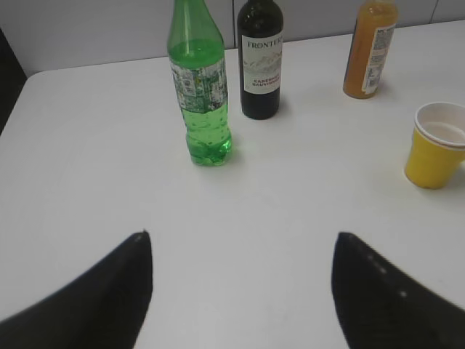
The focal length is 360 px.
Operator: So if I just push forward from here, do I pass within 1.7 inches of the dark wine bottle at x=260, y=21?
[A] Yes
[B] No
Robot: B
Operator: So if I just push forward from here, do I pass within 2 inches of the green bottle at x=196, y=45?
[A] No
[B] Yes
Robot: A
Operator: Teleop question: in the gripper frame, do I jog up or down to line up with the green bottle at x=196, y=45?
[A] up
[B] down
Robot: A
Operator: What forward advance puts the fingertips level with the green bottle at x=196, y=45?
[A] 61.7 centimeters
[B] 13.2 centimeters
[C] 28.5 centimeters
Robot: C
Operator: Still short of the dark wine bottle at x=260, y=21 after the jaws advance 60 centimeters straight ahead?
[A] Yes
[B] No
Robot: B
